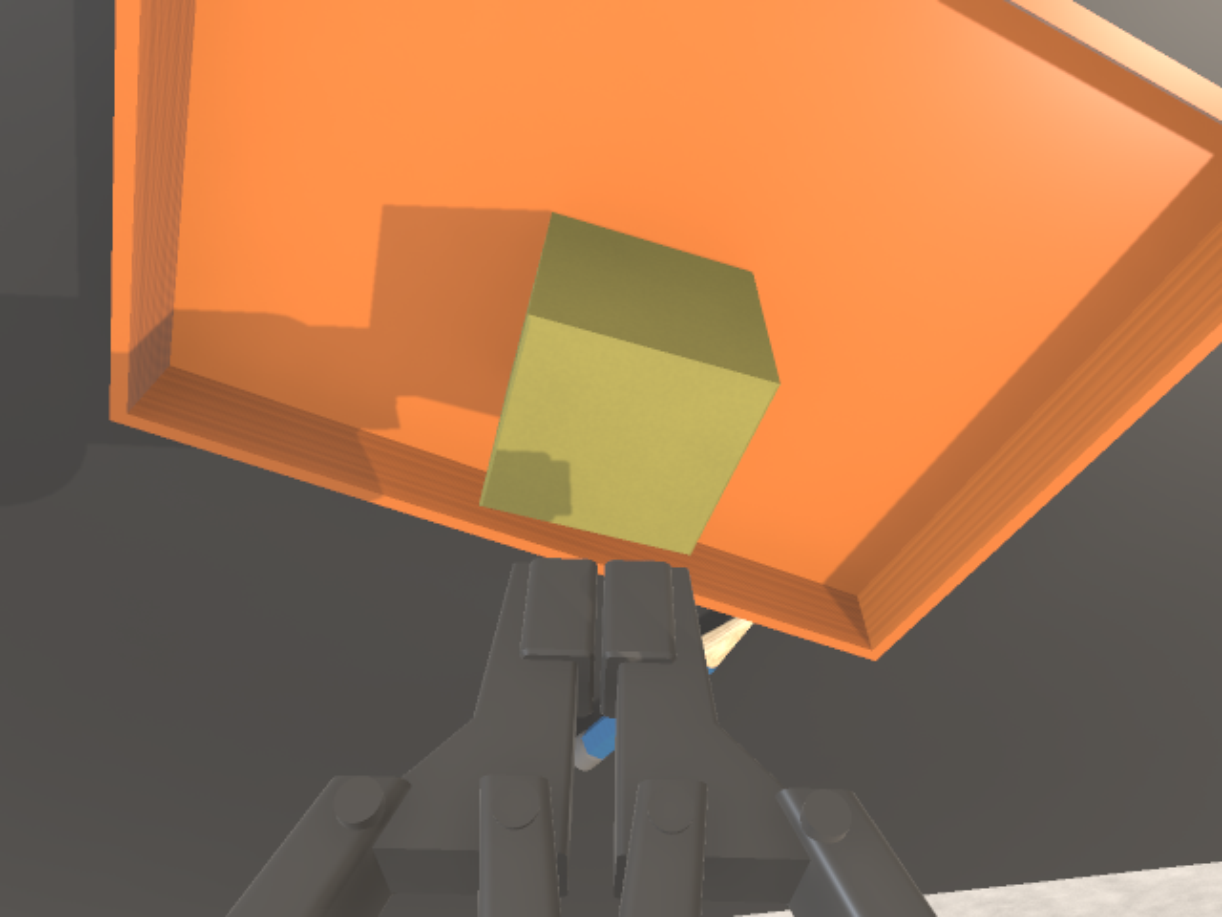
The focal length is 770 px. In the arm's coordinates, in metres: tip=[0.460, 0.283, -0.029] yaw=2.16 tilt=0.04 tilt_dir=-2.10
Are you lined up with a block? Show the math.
Block: pixel (631, 388)
Spot straight below the gripper: (606, 486)
Offset right in the image: about 0.003 m
Offset up in the image: about 0.019 m
Image right, in the arm's axes = (cos(yaw), sin(yaw)) = (cos(2.16), sin(2.16)) = (-0.556, 0.831)
Image up, in the arm's axes = (-sin(yaw), cos(yaw)) = (-0.831, -0.556)
Move = offset right * image right + offset up * image up = 0.003 * (-0.556, 0.831) + 0.019 * (-0.831, -0.556) = (-0.017, -0.008) m
Goal = tip + move = (0.460, 0.283) + (-0.017, -0.008) = (0.443, 0.275) m
Distance to move = sqrt((-0.017)^2 + (-0.008)^2) = 0.019 m
Lined up (within 0.02 m)? 0.019 < 0.02, so yes
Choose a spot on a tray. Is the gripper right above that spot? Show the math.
Tray: pixel (779, 142)
Spot straight below the gripper: (606, 486)
Offset right in the image: about 0.025 m
Offset up in the image: about 0.042 m
Image right, in the arm's axes = (cos(yaw), sin(yaw)) = (cos(2.16), sin(2.16)) = (-0.556, 0.831)
Image up, in the arm's axes = (-sin(yaw), cos(yaw)) = (-0.831, -0.556)
Move = offset right * image right + offset up * image up = 0.025 * (-0.556, 0.831) + 0.042 * (-0.831, -0.556) = (-0.049, -0.003) m
Goal = tip + move = (0.460, 0.283) + (-0.049, -0.003) = (0.411, 0.280) m
Distance to move = sqrt((-0.049)^2 + (-0.003)^2) = 0.049 m
Lined up (within 0.02 m)? 0.049 >= 0.02, so no
